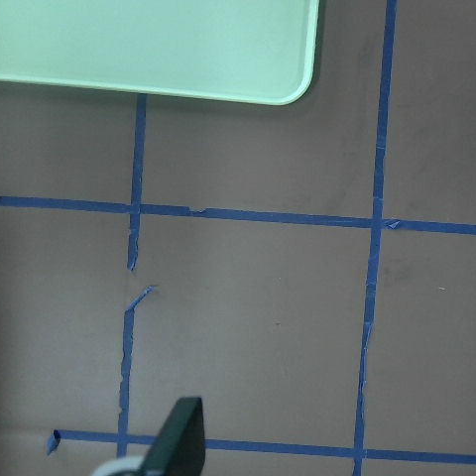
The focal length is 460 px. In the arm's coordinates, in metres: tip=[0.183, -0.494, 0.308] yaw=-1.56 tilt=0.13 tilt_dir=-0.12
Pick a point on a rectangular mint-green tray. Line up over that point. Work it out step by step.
Rectangular mint-green tray: at (228, 50)
Where the gripper would land: (316, 304)
Error right in the image ~ -0.082 m
Error up in the image ~ 0.255 m
Image right, in the arm's axes = (cos(yaw), sin(yaw)) = (cos(-1.56), sin(-1.56)) = (0.011, -1.000)
Image up, in the arm's axes = (-sin(yaw), cos(yaw)) = (1.000, 0.011)
Move = error right * image right + error up * image up = -0.082 * (0.011, -1.000) + 0.255 * (1.000, 0.011) = (0.254, 0.085) m
New position = tip + move = (0.183, -0.494) + (0.254, 0.085) = (0.437, -0.409) m
Distance to move = sqrt(0.254**2 + 0.085**2) = 0.268 m
Already lined up (within 0.02 m)? 0.268 >= 0.02, so no
